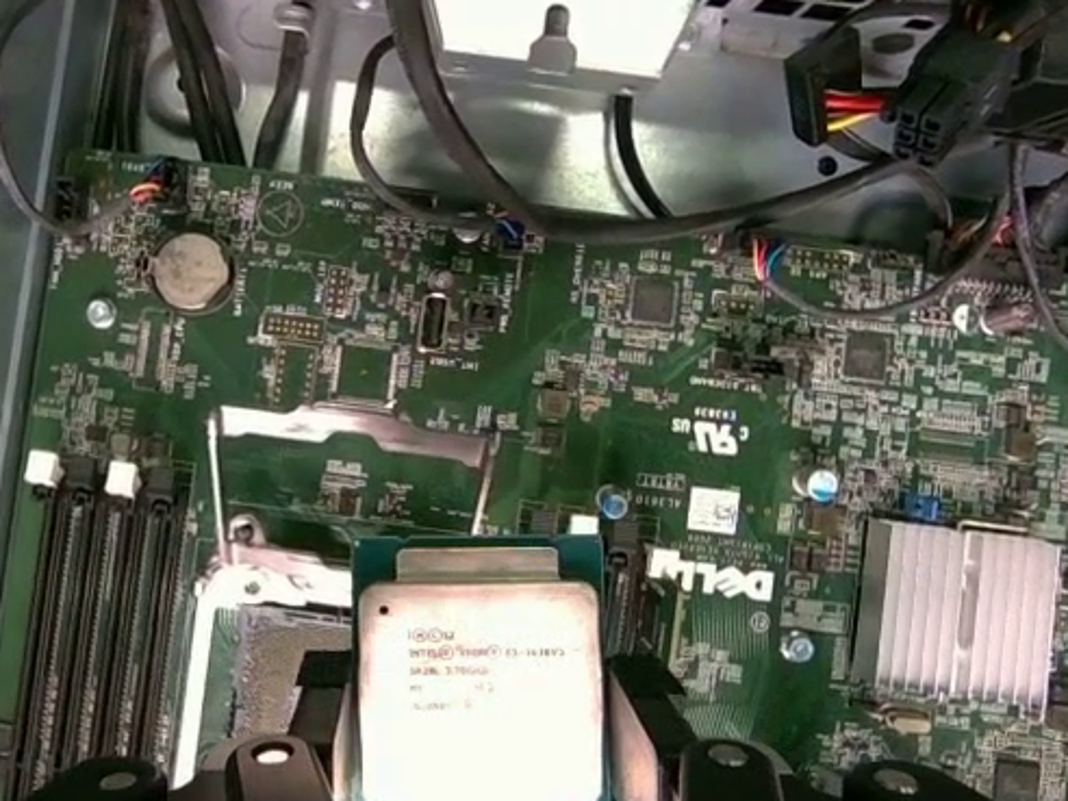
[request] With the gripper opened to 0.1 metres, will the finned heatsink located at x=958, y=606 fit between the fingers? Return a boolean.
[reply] True
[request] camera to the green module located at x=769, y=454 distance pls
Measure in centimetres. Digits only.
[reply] 22.8
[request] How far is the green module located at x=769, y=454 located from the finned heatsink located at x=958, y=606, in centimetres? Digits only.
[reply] 5.9
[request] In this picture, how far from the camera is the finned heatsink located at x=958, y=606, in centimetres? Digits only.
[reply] 21.8
